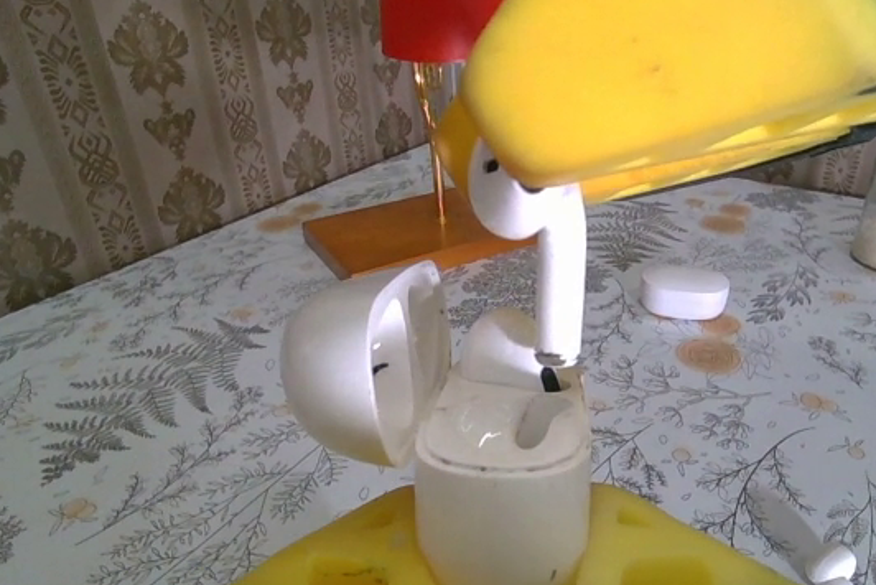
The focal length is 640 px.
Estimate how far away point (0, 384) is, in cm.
38.9
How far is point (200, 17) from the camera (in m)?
0.55
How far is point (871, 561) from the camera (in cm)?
26.9
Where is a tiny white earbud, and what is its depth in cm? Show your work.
Pixel: (832, 564)
Edges: (806, 568), (854, 558)
Size in the image = √((854 - 806)² + (568 - 558)²) = 49 px
Physical size ≈ 1.9 cm
Depth = focal length × physical size / size in the image = 640 × 1.9 / 49 = 24.8 cm
